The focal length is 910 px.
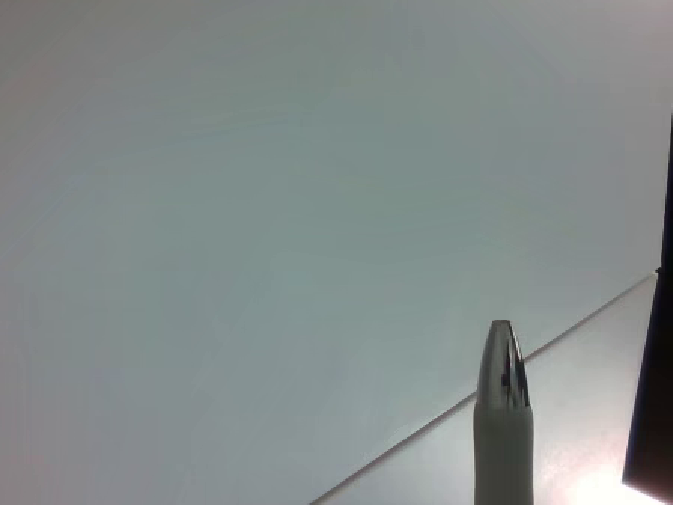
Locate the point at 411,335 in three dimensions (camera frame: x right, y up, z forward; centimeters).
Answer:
(5.7, -6.4, 70.8)

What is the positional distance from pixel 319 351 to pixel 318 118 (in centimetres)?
16.2

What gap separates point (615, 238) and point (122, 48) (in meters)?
0.624

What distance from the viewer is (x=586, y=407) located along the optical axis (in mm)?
991

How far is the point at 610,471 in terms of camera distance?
3.567 feet

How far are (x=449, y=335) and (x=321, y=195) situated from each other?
0.698ft

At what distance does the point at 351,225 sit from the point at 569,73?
28.4 centimetres

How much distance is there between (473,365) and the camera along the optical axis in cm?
79.0

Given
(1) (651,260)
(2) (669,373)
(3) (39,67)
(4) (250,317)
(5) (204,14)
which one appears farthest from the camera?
(2) (669,373)

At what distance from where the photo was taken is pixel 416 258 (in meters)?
0.689

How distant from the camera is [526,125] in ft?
2.488

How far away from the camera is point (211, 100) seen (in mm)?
506

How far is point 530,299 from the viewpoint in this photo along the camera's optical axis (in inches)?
32.98

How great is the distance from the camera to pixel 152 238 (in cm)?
49.8

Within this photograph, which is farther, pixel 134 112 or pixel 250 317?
pixel 250 317

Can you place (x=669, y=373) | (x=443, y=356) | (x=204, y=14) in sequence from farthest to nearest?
(x=669, y=373)
(x=443, y=356)
(x=204, y=14)

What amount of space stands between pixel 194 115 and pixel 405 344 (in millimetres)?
283

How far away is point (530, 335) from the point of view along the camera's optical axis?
2.808ft

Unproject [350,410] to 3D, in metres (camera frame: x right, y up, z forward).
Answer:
(0.010, -0.115, 0.670)

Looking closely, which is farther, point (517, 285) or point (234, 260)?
point (517, 285)

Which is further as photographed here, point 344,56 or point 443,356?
point 443,356

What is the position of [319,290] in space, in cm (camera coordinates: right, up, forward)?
(-1.1, -2.5, 61.3)

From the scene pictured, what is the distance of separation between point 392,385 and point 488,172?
18.4cm
